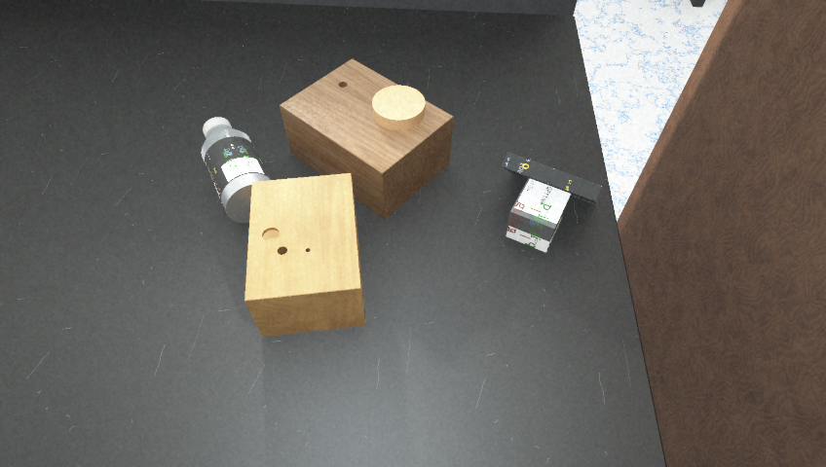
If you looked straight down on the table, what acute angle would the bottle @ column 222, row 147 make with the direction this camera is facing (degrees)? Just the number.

29

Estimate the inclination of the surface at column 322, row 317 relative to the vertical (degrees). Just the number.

0

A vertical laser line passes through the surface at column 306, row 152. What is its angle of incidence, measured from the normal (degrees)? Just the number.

90

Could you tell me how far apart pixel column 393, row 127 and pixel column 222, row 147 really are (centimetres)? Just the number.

17

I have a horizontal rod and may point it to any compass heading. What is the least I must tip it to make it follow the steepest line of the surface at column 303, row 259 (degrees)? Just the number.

0

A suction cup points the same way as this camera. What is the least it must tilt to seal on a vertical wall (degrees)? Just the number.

53

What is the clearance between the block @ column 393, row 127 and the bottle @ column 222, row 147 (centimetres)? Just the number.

4

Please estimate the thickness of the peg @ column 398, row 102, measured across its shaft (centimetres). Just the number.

5

